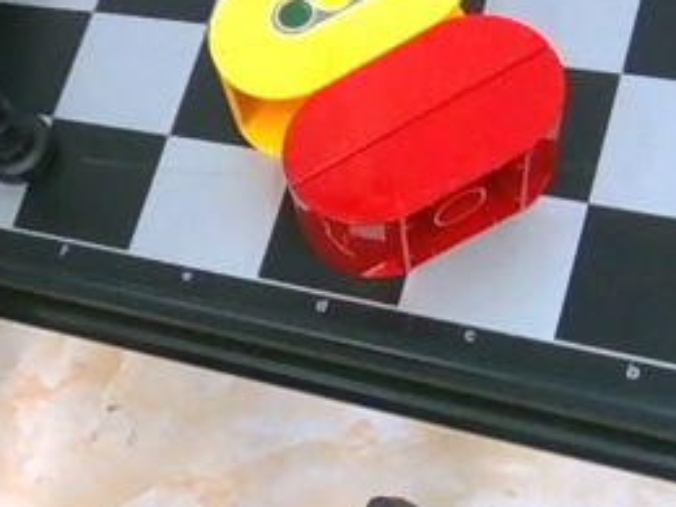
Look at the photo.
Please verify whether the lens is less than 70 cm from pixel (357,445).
yes
